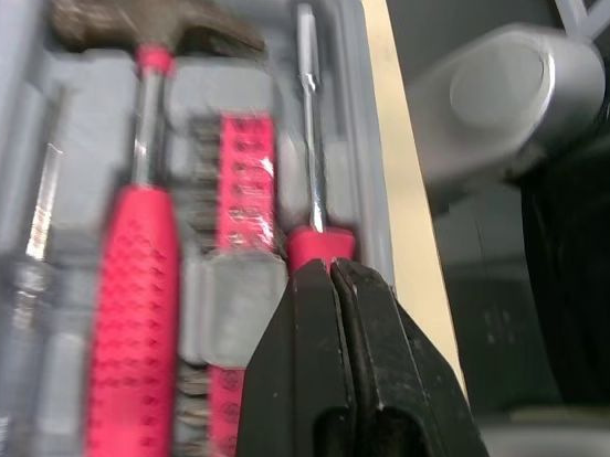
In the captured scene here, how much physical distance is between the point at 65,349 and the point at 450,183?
25.1 centimetres

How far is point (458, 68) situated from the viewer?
0.280m

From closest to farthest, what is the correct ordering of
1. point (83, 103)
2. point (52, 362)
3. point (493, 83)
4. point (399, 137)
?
point (52, 362) < point (83, 103) < point (399, 137) < point (493, 83)

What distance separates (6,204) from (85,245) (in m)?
0.024

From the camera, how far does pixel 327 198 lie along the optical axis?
0.441 feet

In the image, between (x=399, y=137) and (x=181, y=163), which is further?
(x=399, y=137)

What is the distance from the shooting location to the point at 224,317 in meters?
0.115

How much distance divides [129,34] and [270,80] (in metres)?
0.051

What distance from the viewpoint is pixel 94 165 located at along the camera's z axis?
12.5cm

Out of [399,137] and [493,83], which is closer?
[399,137]

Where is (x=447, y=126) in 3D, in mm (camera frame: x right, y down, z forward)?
(90, -65, 279)

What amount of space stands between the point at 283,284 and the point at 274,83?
0.068 meters

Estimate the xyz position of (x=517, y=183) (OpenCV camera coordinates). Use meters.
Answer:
(0.139, -0.029, 0.287)

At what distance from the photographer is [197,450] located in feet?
0.353

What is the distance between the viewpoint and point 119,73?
13.9 cm

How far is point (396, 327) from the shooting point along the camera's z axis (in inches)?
2.70

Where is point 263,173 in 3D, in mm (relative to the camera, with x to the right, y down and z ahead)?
(-13, -17, 132)

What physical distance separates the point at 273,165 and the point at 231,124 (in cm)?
1.9

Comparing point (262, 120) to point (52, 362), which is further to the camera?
point (262, 120)

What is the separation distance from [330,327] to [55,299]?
0.297 feet

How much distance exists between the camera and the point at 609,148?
23.7cm

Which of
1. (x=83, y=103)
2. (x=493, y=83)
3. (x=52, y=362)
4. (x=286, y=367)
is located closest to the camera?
(x=286, y=367)

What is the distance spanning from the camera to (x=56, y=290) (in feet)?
0.394
